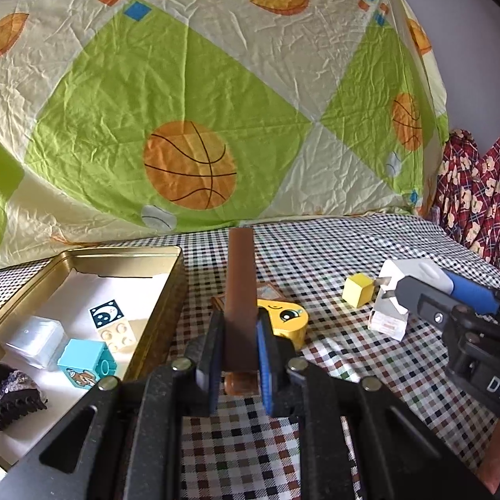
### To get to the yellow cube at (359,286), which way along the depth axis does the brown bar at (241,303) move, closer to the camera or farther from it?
farther

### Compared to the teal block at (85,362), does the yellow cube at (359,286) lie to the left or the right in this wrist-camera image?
right

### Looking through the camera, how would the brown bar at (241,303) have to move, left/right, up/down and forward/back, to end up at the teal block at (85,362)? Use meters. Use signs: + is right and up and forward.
[-0.117, -0.056, 0.023]

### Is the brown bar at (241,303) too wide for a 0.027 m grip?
no

